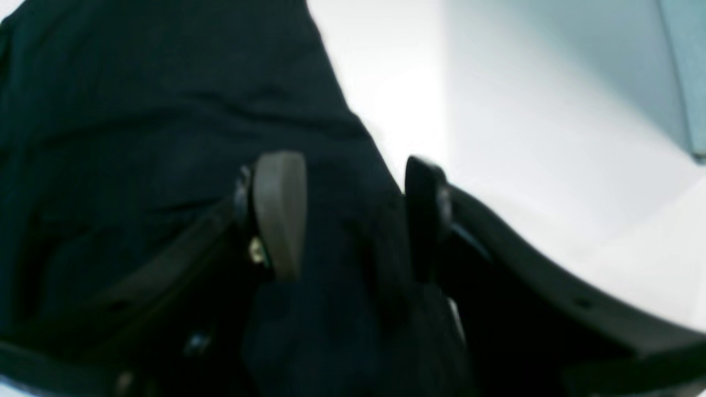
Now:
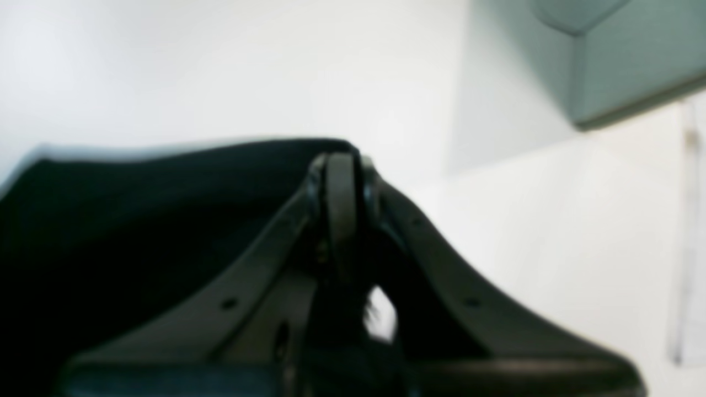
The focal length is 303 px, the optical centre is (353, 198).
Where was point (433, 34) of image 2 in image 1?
[403, 95]
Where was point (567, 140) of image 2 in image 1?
out of view
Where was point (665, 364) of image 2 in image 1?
out of view
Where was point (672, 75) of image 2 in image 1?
out of view
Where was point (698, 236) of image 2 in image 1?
out of view
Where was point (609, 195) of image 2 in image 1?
out of view
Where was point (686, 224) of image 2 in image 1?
out of view
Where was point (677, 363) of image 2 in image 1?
out of view
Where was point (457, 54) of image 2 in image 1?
[453, 114]
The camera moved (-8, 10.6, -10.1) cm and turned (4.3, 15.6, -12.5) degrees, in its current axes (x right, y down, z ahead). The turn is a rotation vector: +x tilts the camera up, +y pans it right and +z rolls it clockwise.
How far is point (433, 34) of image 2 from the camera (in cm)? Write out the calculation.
Match in image 1: (403, 95)
Lens distortion: small
With the camera's turn undone = (403, 95) rotated by (-4.3, -15.6, 12.5) degrees = (338, 125)
Disparity in x = 338 - 433 = -95 px
Pixels from centre = 338 - 353 = -15 px
Depth = (focal length * move right - pixels from centre * move ahead) / disparity = (303 * (-8) - (-15) * (-10.1)) / (-95) = (-2424 - 151.5) / (-95) = -2575.5 / (-95) = 27.1 cm
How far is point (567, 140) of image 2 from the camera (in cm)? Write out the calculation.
Match in image 1: out of view, so can't triangulate
Depth: about 29.8 cm
